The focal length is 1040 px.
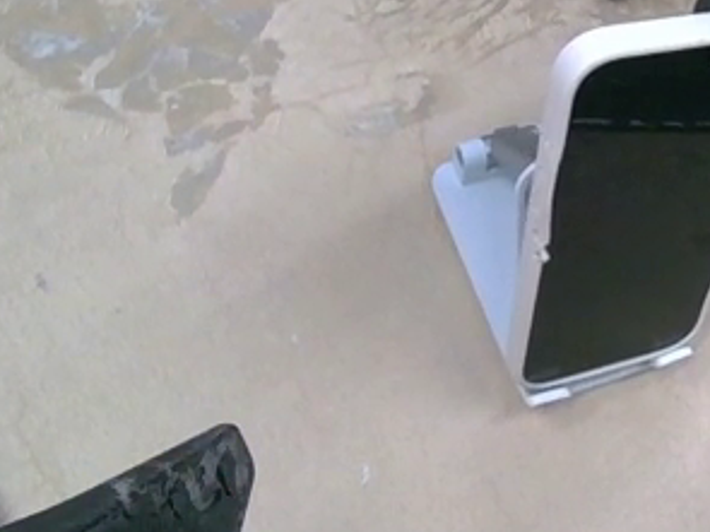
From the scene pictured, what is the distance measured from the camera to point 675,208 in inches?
11.98

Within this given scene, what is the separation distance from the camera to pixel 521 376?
36.1cm

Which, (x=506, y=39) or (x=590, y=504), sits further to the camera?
(x=506, y=39)

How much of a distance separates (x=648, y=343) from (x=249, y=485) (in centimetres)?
23.5

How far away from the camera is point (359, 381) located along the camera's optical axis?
0.393 metres

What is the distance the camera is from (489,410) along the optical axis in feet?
1.269

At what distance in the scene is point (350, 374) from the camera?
0.395 meters

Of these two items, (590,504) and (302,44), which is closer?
(590,504)

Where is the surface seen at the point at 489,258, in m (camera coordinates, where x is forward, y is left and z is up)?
(0.413, -0.054, 0.003)

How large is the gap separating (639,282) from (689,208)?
0.113ft

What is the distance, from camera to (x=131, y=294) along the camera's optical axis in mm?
410

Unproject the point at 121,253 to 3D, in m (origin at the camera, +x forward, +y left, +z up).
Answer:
(0.418, 0.082, 0.004)

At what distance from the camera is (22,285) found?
41.1 centimetres

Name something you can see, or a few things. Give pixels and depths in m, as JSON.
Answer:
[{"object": "small white phone stand", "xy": [480, 198], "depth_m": 0.427}]

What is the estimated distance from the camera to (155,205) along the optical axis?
42.8 centimetres

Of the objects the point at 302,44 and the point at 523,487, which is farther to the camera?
the point at 302,44

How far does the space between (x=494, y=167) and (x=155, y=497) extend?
0.324 metres

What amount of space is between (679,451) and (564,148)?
161 mm
